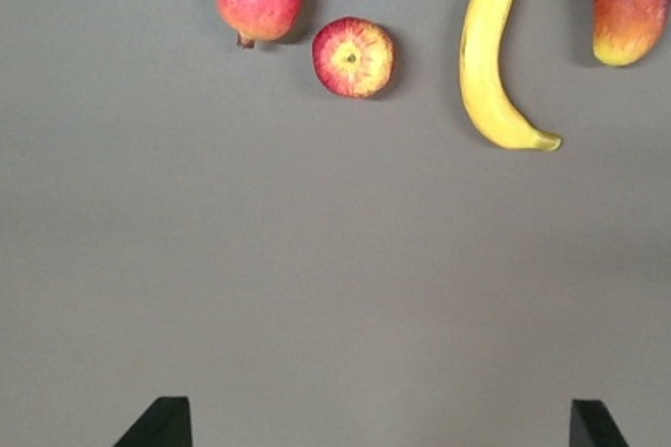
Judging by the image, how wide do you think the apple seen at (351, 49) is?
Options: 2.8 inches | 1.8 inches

2.8 inches

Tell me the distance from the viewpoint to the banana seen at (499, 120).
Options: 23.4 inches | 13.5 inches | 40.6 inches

23.4 inches

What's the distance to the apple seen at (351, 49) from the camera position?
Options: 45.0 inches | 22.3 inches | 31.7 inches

22.3 inches

